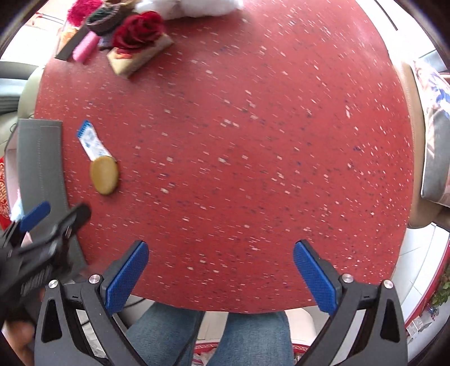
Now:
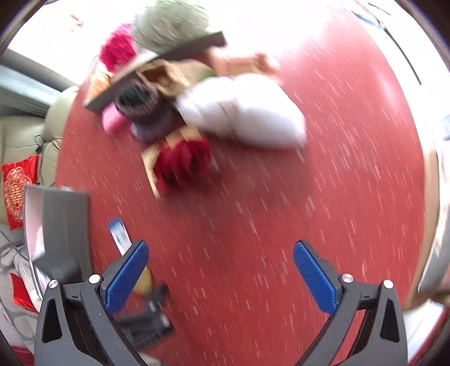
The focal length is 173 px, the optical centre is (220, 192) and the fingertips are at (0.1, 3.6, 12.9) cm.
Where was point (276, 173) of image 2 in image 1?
[224, 32]
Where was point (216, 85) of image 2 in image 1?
out of view
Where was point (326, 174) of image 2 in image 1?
[272, 29]
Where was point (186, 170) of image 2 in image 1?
[141, 31]
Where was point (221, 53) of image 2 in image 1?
out of view
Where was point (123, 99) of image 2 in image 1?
[92, 19]
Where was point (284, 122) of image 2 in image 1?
out of view
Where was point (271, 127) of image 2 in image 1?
[214, 0]
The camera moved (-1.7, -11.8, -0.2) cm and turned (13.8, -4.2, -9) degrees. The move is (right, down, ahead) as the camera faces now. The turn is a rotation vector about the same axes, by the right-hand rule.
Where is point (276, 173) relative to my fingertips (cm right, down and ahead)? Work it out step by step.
In image 1: (224, 32)
Lens distortion: too large to triangulate
Depth ≈ 17.0 cm
Right of the camera ≈ 5.7 cm
Down from the camera ≈ -1.9 cm
From the fingertips = (right, down, depth) − fingertips = (5.7, -1.9, 17.0) − (0.1, 3.6, 12.9) = (5.6, -5.5, 4.1) cm
Between the fingers? no
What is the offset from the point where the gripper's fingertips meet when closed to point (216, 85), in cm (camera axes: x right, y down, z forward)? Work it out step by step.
In image 1: out of view, so can't triangulate
Depth ≈ 13.4 cm
Right of the camera ≈ -0.3 cm
Down from the camera ≈ -9.5 cm
From the fingertips = (right, down, depth) − fingertips = (-0.3, -9.5, 13.4) − (0.1, 3.6, 12.9) = (-0.4, -13.1, 0.5) cm
Between the fingers? no
